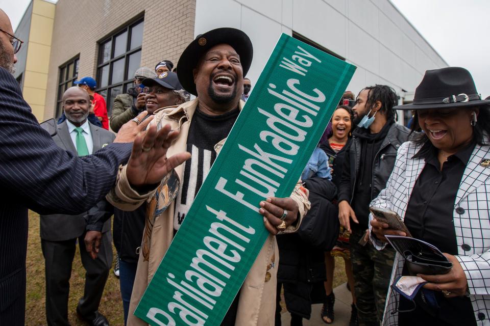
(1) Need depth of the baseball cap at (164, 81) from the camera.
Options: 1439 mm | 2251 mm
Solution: 1439 mm
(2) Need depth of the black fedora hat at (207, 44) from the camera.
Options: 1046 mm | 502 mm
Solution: 1046 mm
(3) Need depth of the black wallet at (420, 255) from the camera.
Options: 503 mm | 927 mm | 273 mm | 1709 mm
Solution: 927 mm
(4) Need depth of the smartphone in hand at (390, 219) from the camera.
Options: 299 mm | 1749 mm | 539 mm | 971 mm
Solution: 971 mm
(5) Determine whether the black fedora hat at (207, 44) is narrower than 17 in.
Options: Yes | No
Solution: Yes
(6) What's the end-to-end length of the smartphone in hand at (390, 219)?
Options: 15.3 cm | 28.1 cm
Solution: 15.3 cm
